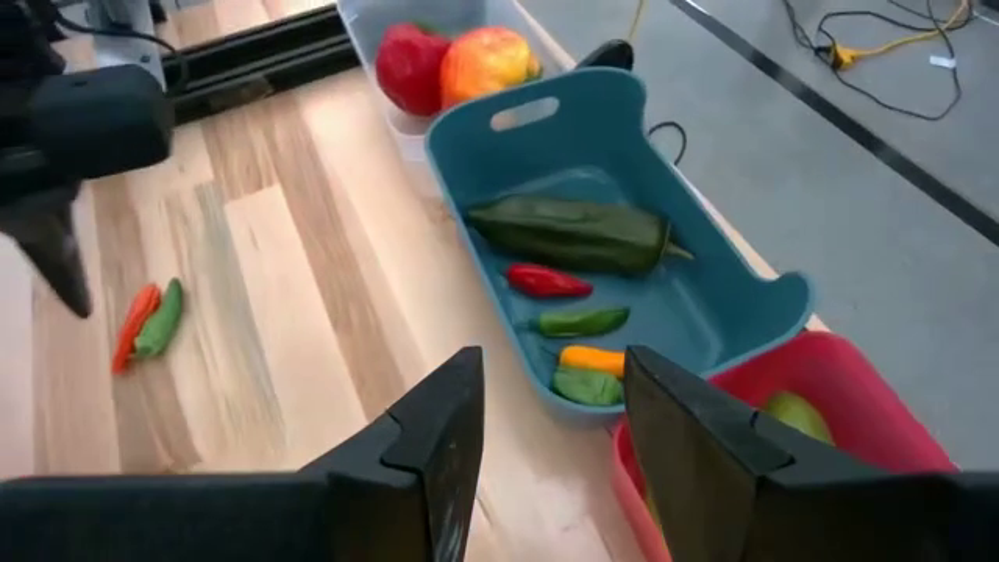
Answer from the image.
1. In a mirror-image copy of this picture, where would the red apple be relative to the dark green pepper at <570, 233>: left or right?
Right
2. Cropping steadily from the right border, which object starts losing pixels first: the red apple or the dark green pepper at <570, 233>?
The dark green pepper
